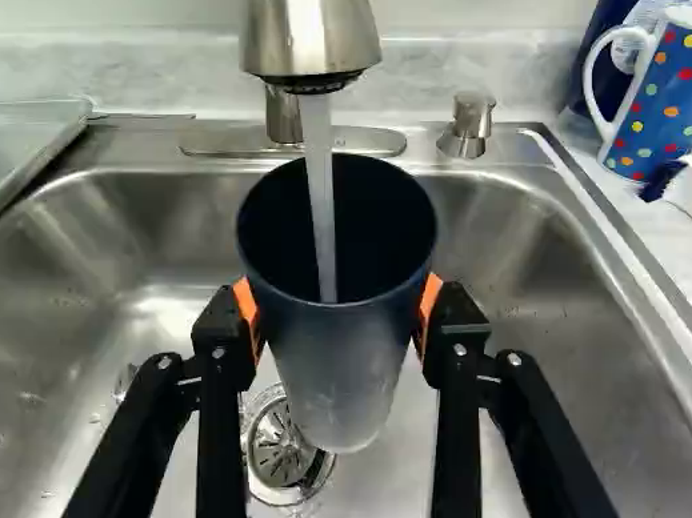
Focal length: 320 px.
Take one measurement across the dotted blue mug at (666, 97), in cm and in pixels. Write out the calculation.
True size ≈ 13.0 cm
Endpoints: (666, 9), (666, 160)
Apparent size = 160 − 9 = 151 px
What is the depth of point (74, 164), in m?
0.352
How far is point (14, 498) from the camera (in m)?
0.284
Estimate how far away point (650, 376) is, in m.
0.212
